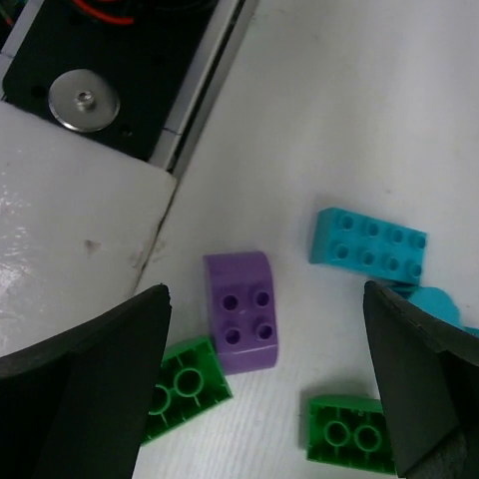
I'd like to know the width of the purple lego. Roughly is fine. 31 millimeters
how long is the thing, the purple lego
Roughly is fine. 59 millimeters
